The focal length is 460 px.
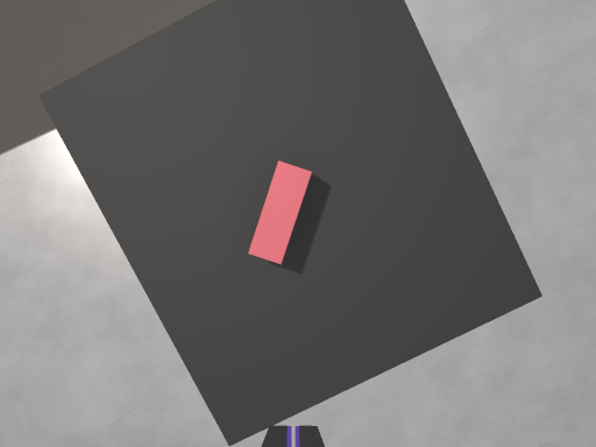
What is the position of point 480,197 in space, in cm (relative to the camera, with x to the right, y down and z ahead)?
(16.9, -2.4, 42.4)

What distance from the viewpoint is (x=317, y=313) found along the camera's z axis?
43.5 centimetres

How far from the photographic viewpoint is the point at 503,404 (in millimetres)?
442

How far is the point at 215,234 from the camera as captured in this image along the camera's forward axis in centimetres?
42.9

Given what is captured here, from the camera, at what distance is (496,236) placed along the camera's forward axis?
1.401 ft

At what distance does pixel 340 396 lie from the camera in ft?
1.454

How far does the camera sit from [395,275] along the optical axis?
16.98 inches

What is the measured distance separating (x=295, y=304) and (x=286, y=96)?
0.194 m

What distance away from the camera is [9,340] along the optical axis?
17.37 inches

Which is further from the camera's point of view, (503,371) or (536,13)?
(503,371)

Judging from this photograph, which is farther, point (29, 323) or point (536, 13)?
point (29, 323)

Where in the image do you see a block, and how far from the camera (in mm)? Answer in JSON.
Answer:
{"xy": [279, 212], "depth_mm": 384}

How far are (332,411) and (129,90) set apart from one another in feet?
1.177

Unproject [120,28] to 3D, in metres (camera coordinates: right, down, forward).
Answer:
(-0.392, -0.430, 1.008)

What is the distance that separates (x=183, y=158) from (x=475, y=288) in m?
0.299

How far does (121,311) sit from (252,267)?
133 millimetres

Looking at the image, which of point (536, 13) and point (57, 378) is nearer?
point (536, 13)

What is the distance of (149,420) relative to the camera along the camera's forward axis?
17.62 inches
